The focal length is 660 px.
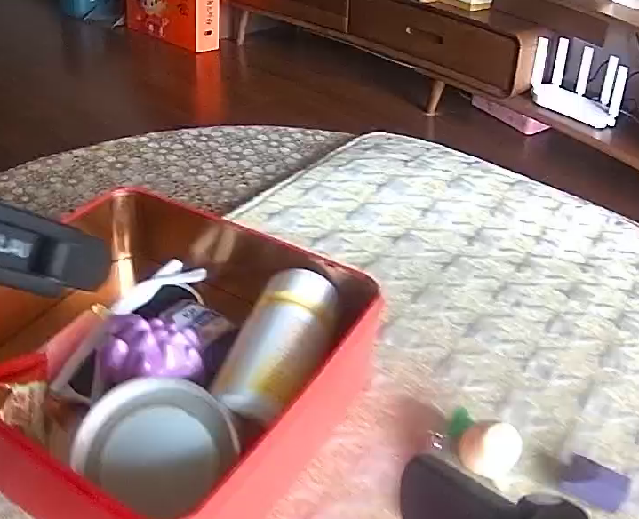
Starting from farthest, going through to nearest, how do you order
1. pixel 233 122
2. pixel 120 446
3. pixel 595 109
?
pixel 233 122, pixel 595 109, pixel 120 446

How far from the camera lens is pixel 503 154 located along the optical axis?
1.807 metres

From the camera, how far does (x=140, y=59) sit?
224.7cm

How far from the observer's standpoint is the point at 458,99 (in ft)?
6.881

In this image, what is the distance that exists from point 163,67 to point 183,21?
239 millimetres

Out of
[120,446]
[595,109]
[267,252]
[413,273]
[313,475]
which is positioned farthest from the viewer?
[595,109]

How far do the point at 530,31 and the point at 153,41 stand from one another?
143.1 cm

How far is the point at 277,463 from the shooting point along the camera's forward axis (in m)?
0.273

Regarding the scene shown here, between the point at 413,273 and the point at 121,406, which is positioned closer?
the point at 121,406

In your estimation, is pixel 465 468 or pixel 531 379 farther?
pixel 531 379

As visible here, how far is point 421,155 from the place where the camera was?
1.907 feet

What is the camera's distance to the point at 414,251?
0.484m

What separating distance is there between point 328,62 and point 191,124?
688 mm

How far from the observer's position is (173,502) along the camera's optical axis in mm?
247

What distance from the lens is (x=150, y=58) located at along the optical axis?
2249mm

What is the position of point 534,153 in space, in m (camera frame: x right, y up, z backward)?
(0.628, 0.307, -1.833)

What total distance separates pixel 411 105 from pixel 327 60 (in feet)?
1.408

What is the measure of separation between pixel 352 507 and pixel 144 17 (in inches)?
97.95

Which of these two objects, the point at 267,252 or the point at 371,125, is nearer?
the point at 267,252

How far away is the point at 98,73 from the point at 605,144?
1625 mm

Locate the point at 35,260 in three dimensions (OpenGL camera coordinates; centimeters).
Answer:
(-6.9, 0.0, -15.1)

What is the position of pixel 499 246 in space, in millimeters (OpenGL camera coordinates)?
(140, 11, -501)

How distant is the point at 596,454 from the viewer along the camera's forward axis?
1.120 feet
